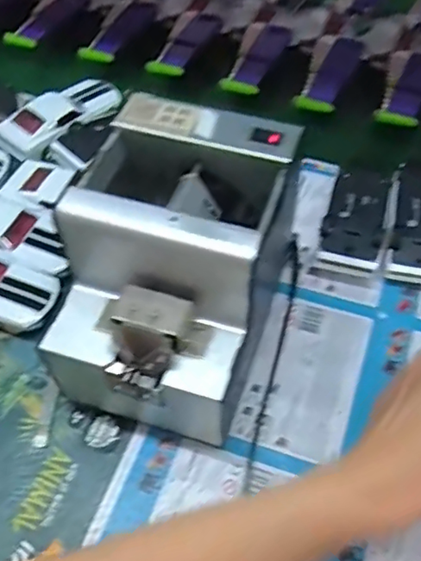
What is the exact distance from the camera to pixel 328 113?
58.3cm

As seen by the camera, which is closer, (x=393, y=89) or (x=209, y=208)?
(x=209, y=208)

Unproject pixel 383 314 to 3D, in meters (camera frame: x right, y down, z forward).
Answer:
(0.141, 0.028, 0.460)

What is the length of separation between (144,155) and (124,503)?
9.39 inches

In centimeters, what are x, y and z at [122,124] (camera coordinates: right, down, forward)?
(-5.7, -10.0, 38.1)

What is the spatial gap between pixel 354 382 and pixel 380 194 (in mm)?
175

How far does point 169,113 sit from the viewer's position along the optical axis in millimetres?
385

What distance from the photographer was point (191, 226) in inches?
12.95

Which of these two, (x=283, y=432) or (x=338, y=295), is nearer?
(x=283, y=432)

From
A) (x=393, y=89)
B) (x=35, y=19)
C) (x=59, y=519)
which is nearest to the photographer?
(x=59, y=519)

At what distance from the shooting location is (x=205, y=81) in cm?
61.2

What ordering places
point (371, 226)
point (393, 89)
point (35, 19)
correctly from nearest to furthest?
point (371, 226)
point (393, 89)
point (35, 19)

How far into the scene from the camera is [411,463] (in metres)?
0.274

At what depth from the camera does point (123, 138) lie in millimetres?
388

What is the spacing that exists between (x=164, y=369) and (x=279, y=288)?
0.524 feet

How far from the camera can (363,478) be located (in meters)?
0.276

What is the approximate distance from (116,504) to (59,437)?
0.216 feet

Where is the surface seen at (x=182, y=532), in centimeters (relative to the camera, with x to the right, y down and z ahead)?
(-1.4, 12.4, 27.2)

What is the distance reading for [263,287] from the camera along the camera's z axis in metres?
0.467

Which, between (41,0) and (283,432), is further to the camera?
(41,0)

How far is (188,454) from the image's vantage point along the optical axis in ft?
1.299

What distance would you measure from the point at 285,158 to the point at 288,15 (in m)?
0.400

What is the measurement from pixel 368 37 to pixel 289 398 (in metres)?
0.434
